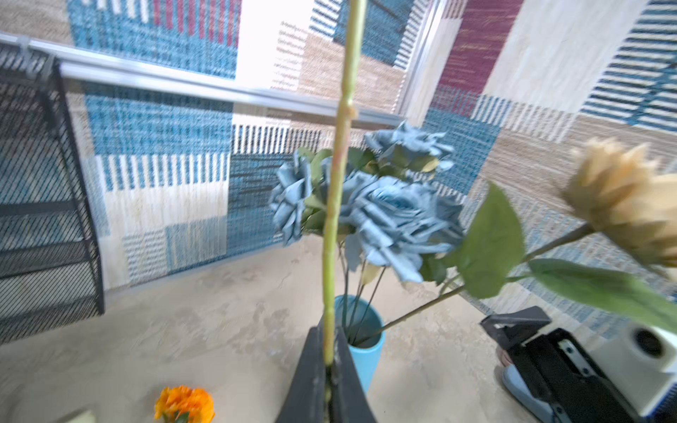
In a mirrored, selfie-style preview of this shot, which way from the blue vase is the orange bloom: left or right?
Right

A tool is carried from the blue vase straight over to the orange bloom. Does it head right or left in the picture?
Left

